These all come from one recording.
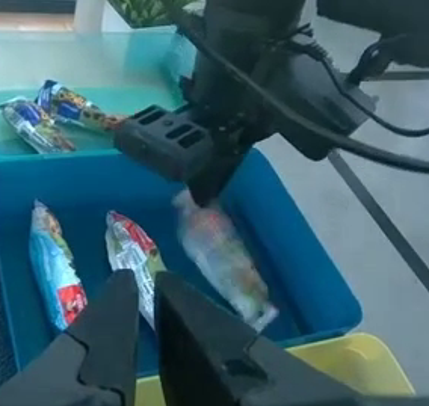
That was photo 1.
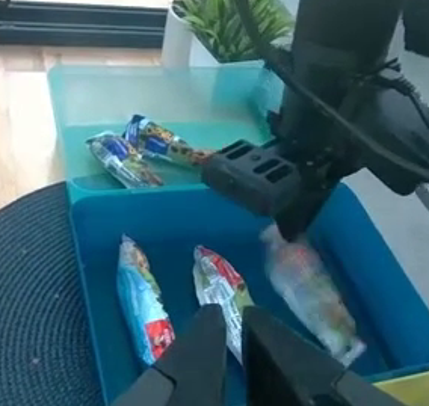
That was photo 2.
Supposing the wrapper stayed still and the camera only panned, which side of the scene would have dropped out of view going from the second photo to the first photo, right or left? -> Left.
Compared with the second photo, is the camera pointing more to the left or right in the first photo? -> Right.
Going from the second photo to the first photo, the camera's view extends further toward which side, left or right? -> Right.
